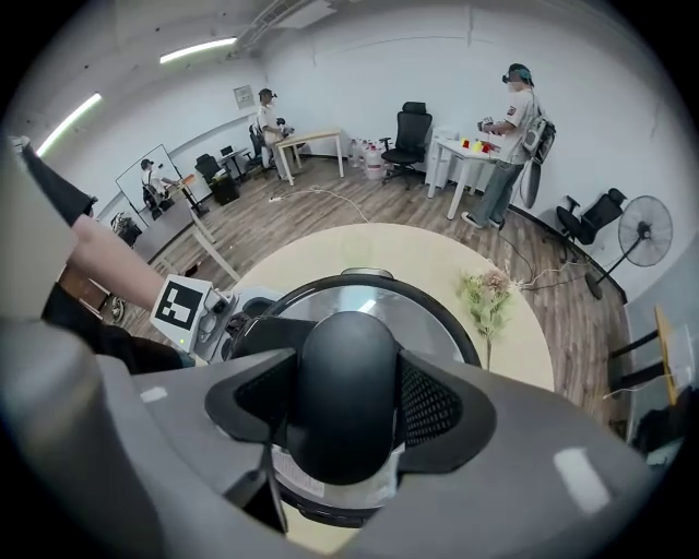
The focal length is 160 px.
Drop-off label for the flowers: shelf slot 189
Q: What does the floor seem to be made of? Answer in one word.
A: Wood
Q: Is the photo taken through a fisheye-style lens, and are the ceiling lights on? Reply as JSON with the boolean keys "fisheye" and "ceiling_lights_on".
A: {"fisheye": true, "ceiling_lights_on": true}
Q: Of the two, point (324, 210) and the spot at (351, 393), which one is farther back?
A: That's point (324, 210).
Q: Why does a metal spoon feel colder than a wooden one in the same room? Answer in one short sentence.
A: Metal conducts heat away from your hand faster than wood does.
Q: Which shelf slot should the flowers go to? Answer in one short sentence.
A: The flowers should go to shelf slot 189.
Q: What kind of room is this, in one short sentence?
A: It is a plain indoor workspace with white walls, desks and office chairs.
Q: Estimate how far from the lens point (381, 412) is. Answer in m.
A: Depth: 0.06 m.
